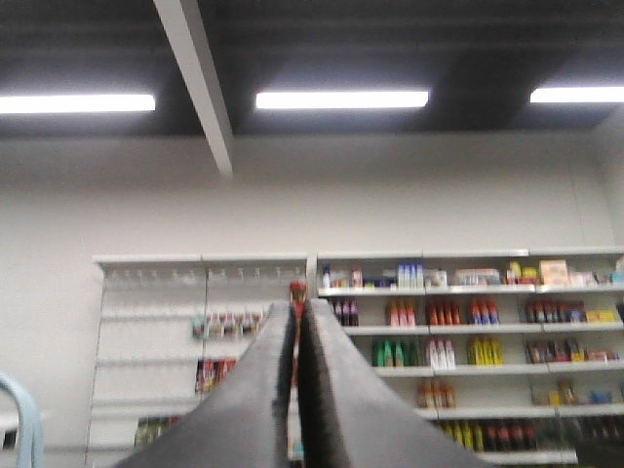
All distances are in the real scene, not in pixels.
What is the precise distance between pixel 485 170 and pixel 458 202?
0.469 m

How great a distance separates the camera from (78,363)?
422.3 centimetres

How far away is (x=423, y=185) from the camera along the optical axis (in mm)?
4752

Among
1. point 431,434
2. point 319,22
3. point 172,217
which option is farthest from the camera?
point 172,217

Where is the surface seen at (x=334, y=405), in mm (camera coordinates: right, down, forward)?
(5, 30, 75)

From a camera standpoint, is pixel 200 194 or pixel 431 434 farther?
pixel 200 194

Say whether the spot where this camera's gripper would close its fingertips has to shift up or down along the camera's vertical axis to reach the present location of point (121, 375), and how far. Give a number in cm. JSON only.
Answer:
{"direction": "down", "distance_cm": 137.1}

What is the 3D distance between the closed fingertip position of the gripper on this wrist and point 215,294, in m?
4.354

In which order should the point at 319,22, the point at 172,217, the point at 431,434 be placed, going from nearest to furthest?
the point at 431,434 → the point at 319,22 → the point at 172,217

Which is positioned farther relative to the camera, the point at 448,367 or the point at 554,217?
the point at 554,217

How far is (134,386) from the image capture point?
4154mm

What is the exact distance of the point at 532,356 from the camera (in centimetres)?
410.5

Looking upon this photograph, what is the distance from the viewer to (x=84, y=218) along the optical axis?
458.9cm

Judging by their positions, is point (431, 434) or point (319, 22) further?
point (319, 22)

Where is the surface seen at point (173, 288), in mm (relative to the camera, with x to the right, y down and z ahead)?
(-1153, 677, 4369)

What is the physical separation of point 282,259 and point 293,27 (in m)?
1.906

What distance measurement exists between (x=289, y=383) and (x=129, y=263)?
4373mm

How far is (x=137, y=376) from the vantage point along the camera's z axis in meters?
4.178

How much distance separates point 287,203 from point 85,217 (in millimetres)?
1912

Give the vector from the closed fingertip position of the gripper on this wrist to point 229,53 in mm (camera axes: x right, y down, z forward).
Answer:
(-588, -1357, 3884)

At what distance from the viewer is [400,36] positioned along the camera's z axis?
401.6 cm

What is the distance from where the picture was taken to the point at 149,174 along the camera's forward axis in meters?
4.723

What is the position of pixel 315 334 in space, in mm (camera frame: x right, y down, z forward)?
(3, 25, 99)

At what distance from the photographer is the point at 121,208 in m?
4.620

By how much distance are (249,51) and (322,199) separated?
1.522m

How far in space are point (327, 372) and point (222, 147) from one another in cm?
426.2

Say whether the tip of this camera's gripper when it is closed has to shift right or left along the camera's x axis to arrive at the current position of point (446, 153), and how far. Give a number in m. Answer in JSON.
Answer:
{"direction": "right", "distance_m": 1.470}
